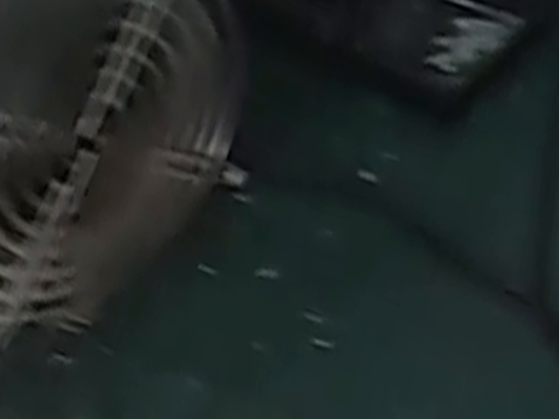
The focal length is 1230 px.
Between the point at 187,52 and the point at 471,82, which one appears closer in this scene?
the point at 187,52

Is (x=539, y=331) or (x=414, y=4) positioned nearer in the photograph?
(x=539, y=331)

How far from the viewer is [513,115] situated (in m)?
0.475

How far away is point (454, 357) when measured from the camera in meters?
0.410

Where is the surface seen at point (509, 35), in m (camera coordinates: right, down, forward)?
(0.088, -0.067, 0.475)

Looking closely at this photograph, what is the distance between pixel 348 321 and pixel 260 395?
1.64 inches

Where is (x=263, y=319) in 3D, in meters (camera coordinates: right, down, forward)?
(-0.005, 0.038, 0.426)

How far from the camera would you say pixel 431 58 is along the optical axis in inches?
18.80

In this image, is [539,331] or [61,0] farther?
[539,331]

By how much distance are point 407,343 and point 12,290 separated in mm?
132

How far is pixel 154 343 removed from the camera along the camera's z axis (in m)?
0.423

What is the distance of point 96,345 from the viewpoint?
42.1 centimetres

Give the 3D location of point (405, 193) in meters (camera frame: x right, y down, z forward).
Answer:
(0.047, -0.006, 0.454)

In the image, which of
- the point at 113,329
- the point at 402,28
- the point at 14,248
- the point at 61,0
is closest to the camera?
the point at 61,0

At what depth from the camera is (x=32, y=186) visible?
0.378 metres

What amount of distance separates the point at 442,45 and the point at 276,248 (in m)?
0.107

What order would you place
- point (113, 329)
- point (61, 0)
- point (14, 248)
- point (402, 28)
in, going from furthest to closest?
1. point (402, 28)
2. point (113, 329)
3. point (14, 248)
4. point (61, 0)

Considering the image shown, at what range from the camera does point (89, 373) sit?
1.363 feet

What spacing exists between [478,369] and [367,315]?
0.144 feet

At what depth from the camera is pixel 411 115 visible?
473 millimetres

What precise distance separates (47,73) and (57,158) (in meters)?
0.032

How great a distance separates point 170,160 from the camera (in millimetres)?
415

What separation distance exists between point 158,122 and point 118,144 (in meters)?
0.015
